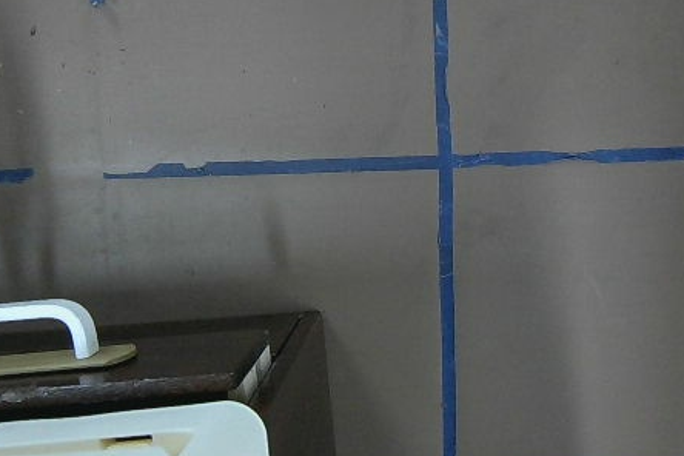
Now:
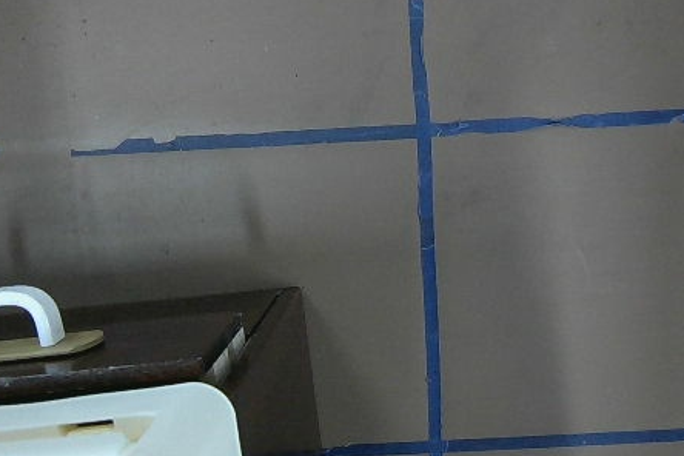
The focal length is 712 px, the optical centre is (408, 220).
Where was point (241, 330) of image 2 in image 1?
[267, 348]
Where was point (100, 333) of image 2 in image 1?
[133, 347]
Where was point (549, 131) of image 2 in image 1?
[566, 165]
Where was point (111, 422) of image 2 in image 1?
[150, 438]
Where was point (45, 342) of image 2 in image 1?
[80, 355]
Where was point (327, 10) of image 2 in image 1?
[355, 44]
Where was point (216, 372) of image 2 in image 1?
[246, 388]
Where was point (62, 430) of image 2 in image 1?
[102, 444]
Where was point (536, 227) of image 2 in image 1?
[553, 257]
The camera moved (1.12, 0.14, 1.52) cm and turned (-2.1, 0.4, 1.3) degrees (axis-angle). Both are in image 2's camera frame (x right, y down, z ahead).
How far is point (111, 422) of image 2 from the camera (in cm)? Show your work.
In image 1: (150, 438)
Lens distortion: small
Corrected for the turn = (150, 438) rotated by (2.1, -0.4, -1.3) degrees = (152, 416)
Parallax in x = 152 - 111 = 41 px
Pixels from centre = 152 - 408 = -256 px
Depth = (focal length * move right - pixels from centre * move ahead) / parallax = (712 * 1.12 - (-256) * 1.52) / 41 = (797.44 - (-389.12)) / 41 = 1186.56 / 41 = 28.9 cm
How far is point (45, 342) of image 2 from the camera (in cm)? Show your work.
In image 1: (80, 355)
Lens distortion: small
Corrected for the turn = (80, 355) rotated by (2.1, -0.4, -1.3) degrees = (79, 336)
Parallax in x = 79 - 45 = 34 px
Pixels from centre = 79 - 408 = -329 px
Depth = (focal length * move right - pixels from centre * move ahead) / parallax = (712 * 1.12 - (-329) * 1.52) / 34 = (797.44 - (-500.08)) / 34 = 1297.52 / 34 = 38.2 cm
